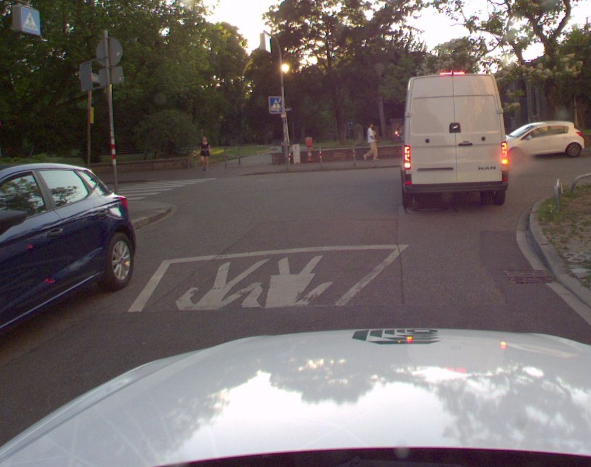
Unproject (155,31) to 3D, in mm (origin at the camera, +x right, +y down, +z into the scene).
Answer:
(-8818, -12764, 33663)

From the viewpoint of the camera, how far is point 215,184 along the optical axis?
19554 millimetres

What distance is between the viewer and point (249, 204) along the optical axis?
12.6 metres

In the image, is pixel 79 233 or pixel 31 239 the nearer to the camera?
pixel 31 239

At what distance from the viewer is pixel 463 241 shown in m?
7.17

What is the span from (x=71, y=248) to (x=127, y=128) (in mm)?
27209

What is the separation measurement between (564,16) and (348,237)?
21.1 metres

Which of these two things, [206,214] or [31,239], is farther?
[206,214]

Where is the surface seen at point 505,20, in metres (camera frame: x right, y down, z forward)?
(9.25, -9.15, 20.68)

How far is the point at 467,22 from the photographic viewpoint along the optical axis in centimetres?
2081

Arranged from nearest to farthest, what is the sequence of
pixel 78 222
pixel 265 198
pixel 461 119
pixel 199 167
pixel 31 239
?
pixel 31 239, pixel 78 222, pixel 461 119, pixel 265 198, pixel 199 167

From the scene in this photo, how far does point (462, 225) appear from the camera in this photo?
831cm

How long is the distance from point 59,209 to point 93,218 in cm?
39

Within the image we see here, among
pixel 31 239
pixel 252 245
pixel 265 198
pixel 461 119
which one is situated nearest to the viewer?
pixel 31 239

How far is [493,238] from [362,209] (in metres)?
3.49

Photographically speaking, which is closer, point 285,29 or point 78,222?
point 78,222

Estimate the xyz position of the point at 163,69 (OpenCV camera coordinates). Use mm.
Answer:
(-8292, -10347, 34031)

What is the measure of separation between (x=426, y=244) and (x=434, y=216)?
210 centimetres

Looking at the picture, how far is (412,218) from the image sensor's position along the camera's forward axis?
29.7 ft

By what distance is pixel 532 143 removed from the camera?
65.6 ft

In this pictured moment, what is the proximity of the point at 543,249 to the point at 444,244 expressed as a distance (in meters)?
1.36

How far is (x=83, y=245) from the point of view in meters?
5.39

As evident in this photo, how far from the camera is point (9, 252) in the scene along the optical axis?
4.41 meters
